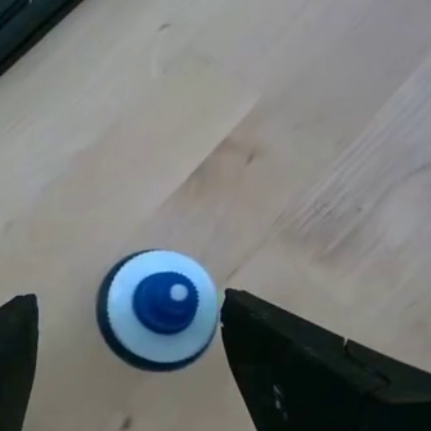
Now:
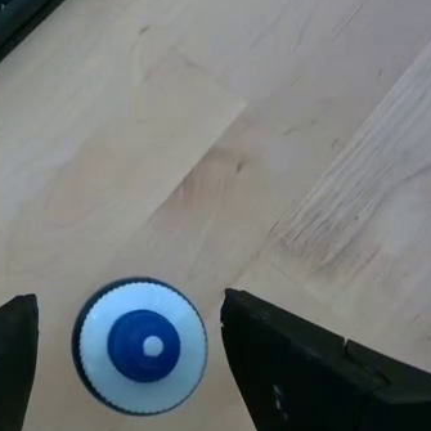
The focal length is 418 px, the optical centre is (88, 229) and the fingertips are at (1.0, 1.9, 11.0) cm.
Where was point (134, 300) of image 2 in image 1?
[156, 265]
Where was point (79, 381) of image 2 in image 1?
[101, 340]
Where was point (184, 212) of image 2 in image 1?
[197, 198]
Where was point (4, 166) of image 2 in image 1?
[26, 152]
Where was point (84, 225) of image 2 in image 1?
[102, 207]
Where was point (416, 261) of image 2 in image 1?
[414, 252]
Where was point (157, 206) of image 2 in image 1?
[171, 193]
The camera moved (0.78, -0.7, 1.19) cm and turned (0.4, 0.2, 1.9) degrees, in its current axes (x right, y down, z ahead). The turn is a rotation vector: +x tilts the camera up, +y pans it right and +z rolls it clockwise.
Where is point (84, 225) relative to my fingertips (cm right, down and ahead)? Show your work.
In image 1: (102, 207)
Lens distortion: small
Corrected for the turn = (102, 207) rotated by (-0.4, -0.2, -1.9) degrees = (100, 209)
Shift in x = 100 - 84 = 16 px
Pixels from centre = 100 - 88 = 12 px
Depth = (focal length * move right - pixels from centre * move ahead) / shift = (418 * 0.78 - 12 * 1.19) / 16 = (326.04 - 14.28) / 16 = 311.76 / 16 = 19.5 cm
Right of the camera = (x - centre x) * depth / focal length = (84 - 88) * 19.5 / 418 = -0.2 cm
Down from the camera = (y - centre y) * depth / focal length = (225 - 229) * 19.5 / 418 = -0.2 cm
From the fingertips = (right, down, depth) - fingertips = (-0.2, -0.2, 19.5) - (1.0, 1.9, 11.0) = (-1.2, -2.1, 8.5) cm
Is that point where the fingertips would close? no
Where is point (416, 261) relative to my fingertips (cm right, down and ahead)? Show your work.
In image 1: (414, 252)
Lens distortion: small
Corrected for the turn = (414, 252) rotated by (-0.4, -0.2, -1.9) degrees = (412, 244)
Shift in y = 244 - 261 = -17 px
Pixels from centre = 244 - 229 = 15 px
Depth = (focal length * move down - pixels from centre * move ahead) / shift = (418 * (-0.7) - 15 * 1.19) / (-17) = (-292.6 - 17.85) / (-17) = -310.45 / (-17) = 18.3 cm
Right of the camera ≈ 14.6 cm
Down from the camera ≈ 1.4 cm
From the fingertips = (right, down, depth) - fingertips = (14.6, 1.4, 18.3) - (1.0, 1.9, 11.0) = (13.6, -0.5, 7.3) cm
Is that point where the fingertips would close? no
